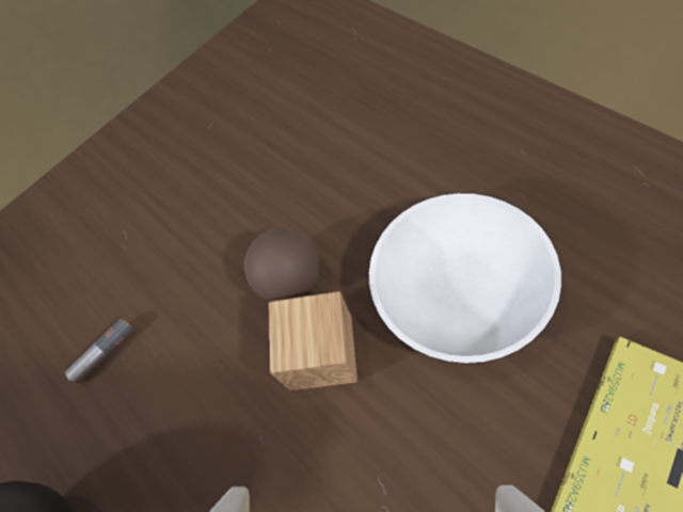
In terms of depth, which comes first from the camera: the battery at (99, 351) or the block at (312, 341)? -> the block
Please tell me the depth of the ball at (281, 265) as seen from the camera. In cm, please. -> 28cm
What distance is the bowl at (464, 277) from the camera at? In cm, please. -> 30cm
Point (284, 489) — depth? In cm, please. -> 26cm
Say which is more distant from the camera: point (53, 188) or point (390, 339). -> point (53, 188)
what is distance of point (205, 73) to the camera
In cm, please. -> 42cm
Is point (233, 229) at less than 18cm from the camera? -> no
What depth would a depth sensor at the camera report for point (242, 105)? In cm, please. -> 40cm
